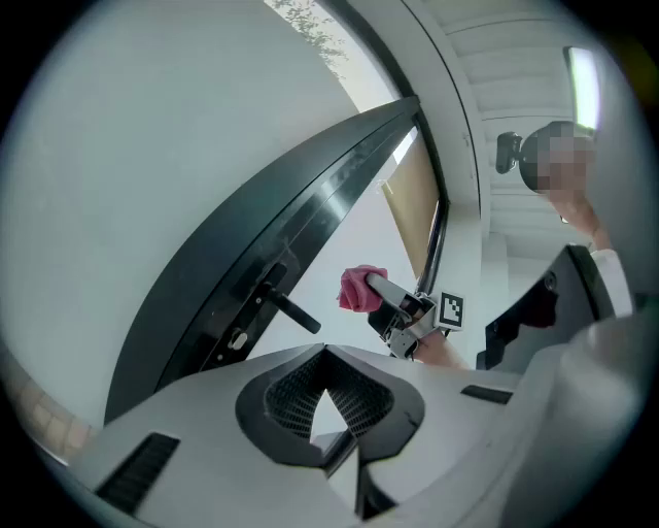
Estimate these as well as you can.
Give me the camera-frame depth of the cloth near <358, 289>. 27.2 cm
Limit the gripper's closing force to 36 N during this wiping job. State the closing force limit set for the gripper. The gripper's closing force limit is 36 N.
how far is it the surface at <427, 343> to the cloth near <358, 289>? 15.9 cm
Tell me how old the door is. Can't tell from the photo.
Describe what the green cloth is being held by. The cloth is pink, not green; a gripper holds it.
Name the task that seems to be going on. Wiping down a door or window.
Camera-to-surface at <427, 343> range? 22.6 cm
